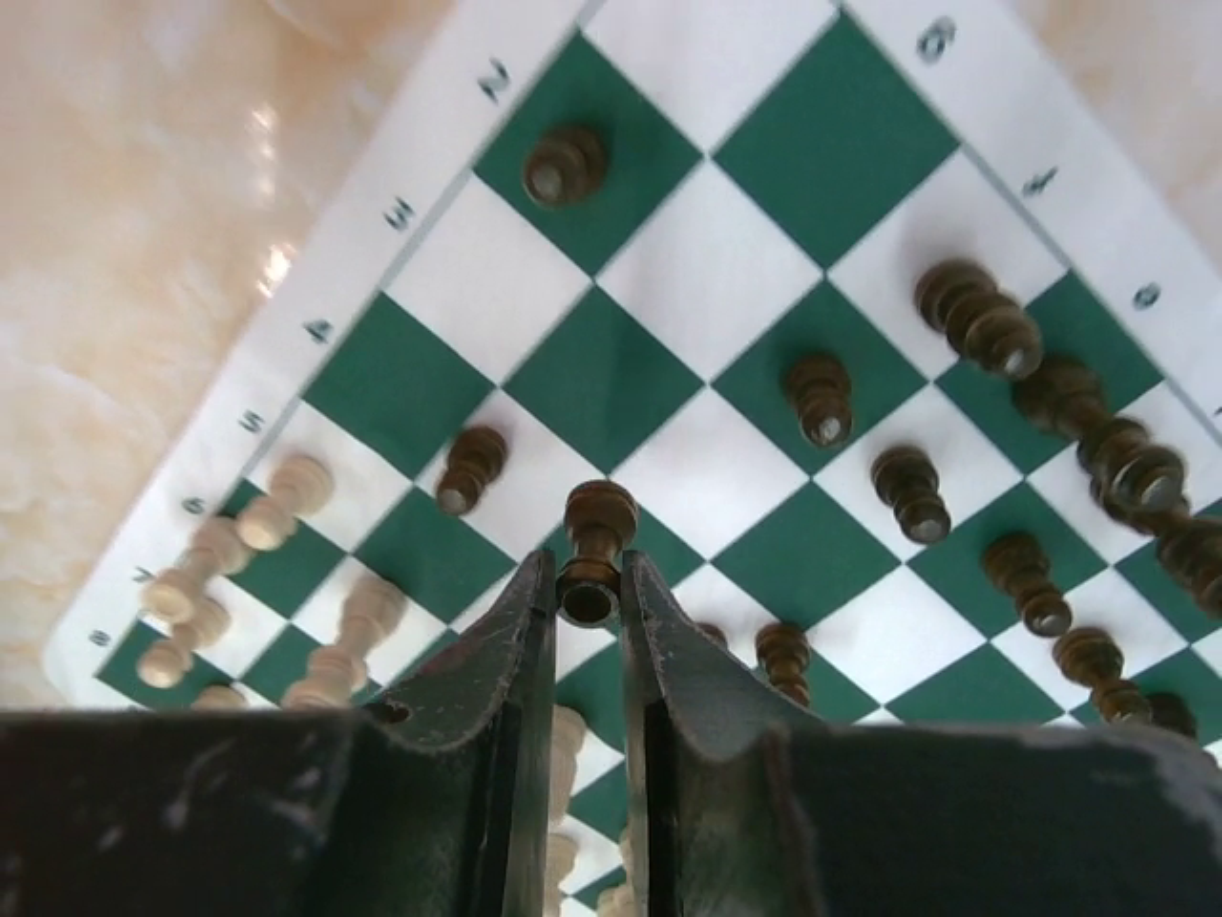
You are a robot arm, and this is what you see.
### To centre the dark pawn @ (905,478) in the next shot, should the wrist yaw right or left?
right

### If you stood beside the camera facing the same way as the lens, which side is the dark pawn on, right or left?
right

